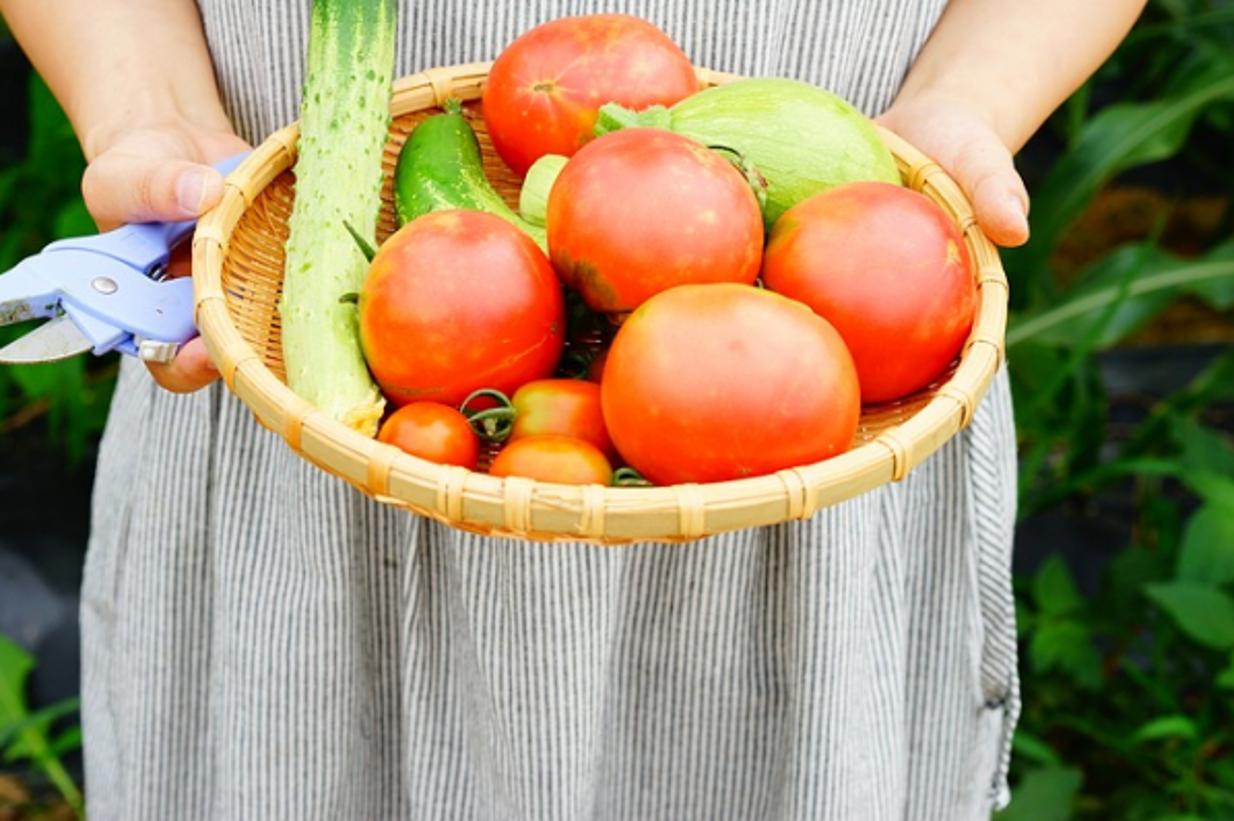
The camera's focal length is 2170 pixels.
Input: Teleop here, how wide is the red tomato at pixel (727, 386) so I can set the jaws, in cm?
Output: 8.2
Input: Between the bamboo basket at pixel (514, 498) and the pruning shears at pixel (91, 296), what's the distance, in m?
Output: 0.190
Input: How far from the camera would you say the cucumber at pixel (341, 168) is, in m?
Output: 0.781
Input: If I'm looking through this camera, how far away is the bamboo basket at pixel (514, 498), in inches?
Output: 25.8
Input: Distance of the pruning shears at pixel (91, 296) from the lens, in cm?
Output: 76.1
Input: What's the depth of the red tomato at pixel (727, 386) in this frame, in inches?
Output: 27.3
